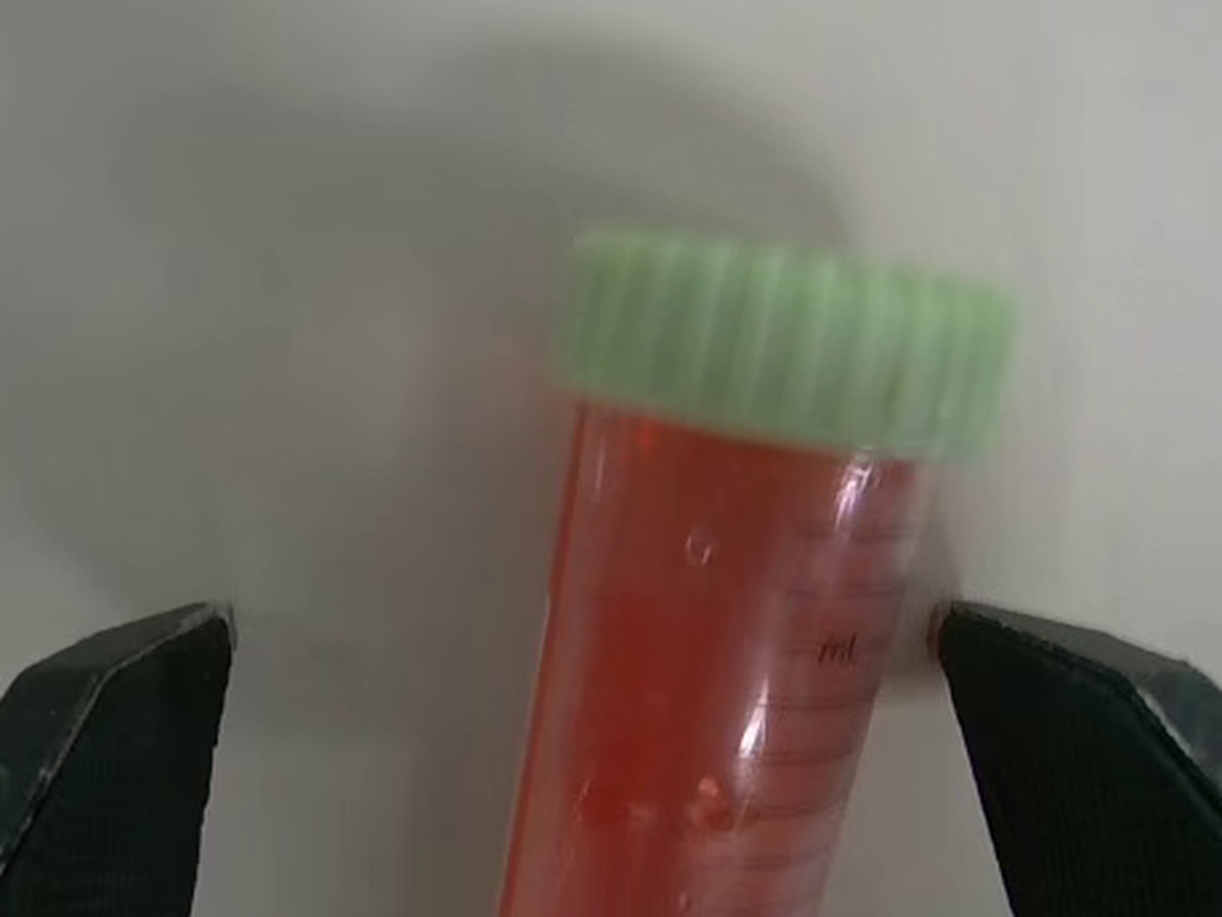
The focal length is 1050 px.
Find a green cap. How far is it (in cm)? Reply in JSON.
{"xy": [763, 344], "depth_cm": 7.7}
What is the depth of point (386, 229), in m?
0.094
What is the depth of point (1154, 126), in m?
0.091
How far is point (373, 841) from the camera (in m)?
0.107
